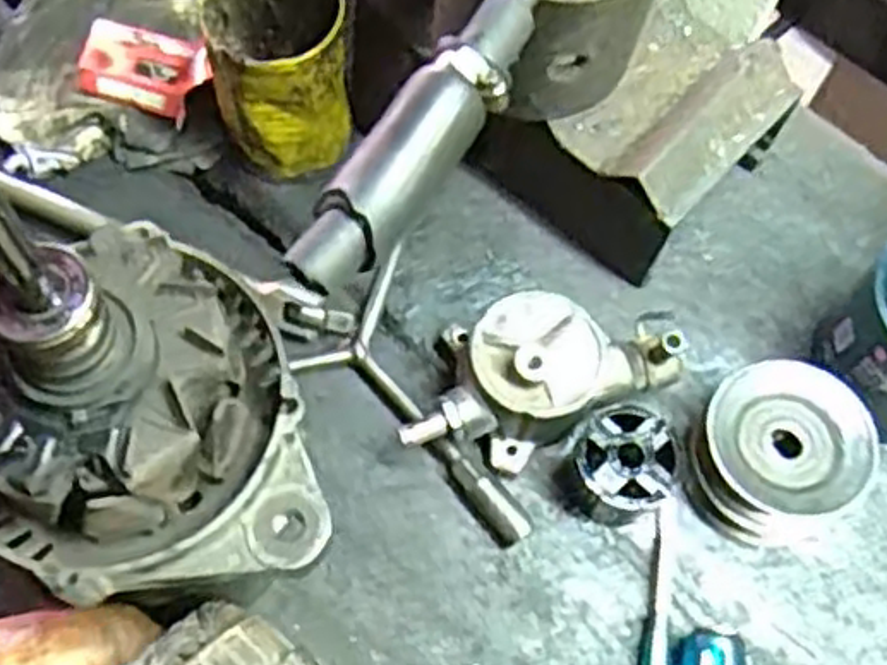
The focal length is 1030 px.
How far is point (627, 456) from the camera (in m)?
0.497
